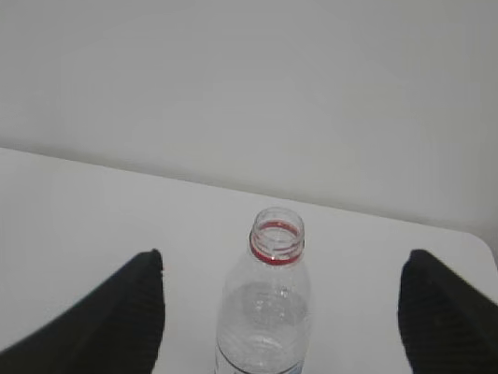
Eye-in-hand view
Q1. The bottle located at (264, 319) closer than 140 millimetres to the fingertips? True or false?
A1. false

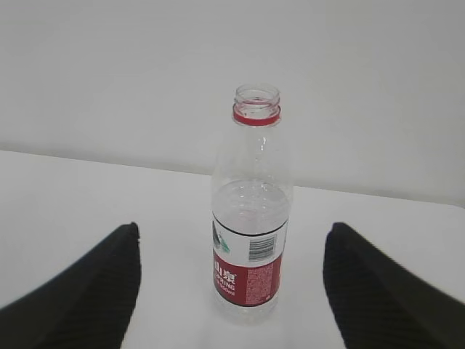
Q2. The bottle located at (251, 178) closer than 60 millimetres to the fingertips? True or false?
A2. false

